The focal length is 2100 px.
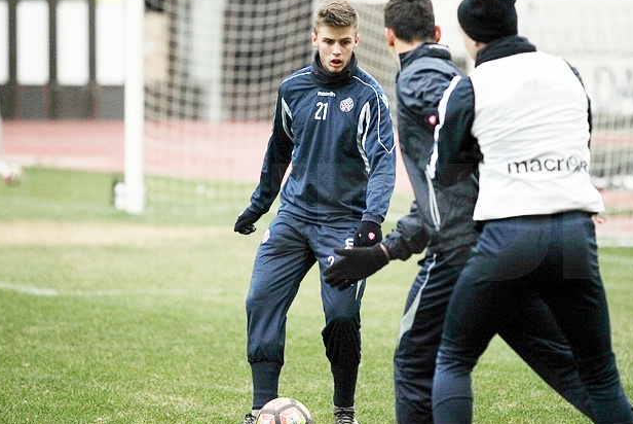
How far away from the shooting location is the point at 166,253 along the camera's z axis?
23.3 m

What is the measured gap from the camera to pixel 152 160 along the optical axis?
1816 inches

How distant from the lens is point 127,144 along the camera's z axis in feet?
95.3

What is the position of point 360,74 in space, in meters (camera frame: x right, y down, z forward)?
(0.23, -0.72, 10.97)

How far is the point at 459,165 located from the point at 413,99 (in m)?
0.33

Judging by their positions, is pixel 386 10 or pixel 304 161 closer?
pixel 386 10

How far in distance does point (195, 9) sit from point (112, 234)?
38790mm

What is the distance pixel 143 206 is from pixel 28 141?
29.9m

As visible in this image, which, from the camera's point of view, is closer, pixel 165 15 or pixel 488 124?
pixel 488 124

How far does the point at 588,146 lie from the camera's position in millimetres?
8047

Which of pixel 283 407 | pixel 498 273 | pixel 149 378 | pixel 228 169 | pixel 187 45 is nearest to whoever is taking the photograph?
pixel 498 273

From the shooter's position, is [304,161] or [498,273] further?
[304,161]

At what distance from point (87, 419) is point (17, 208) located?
2008 centimetres

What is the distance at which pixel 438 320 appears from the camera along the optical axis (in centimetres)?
840

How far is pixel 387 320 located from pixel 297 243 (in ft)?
20.1

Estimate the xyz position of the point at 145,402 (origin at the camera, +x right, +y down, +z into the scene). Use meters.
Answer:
(-0.97, 1.08, 11.91)

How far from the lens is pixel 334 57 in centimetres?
1061

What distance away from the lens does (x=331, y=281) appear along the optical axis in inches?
348

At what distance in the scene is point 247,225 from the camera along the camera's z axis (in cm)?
1134

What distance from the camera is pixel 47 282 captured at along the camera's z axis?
771 inches

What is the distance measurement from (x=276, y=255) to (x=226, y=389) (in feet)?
6.48

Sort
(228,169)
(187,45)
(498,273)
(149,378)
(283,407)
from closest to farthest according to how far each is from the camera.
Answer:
(498,273)
(283,407)
(149,378)
(228,169)
(187,45)

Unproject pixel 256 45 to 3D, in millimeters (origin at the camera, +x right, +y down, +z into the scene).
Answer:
(-1695, -4679, 59313)
